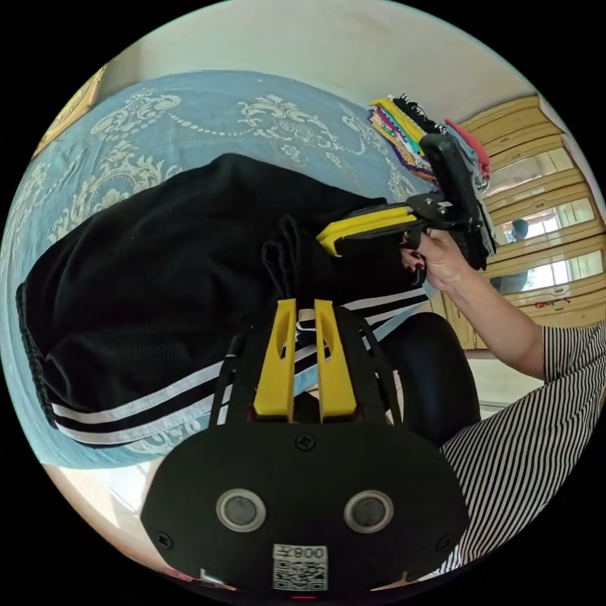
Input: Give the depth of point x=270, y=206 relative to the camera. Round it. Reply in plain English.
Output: Relative to the camera, point x=270, y=206 sits at a depth of 0.26 m.
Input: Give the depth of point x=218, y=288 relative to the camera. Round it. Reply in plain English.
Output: Relative to the camera, point x=218, y=288 sits at a depth of 0.21 m.
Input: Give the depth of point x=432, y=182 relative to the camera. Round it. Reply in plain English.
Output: Relative to the camera, point x=432, y=182 sits at a depth of 0.79 m.
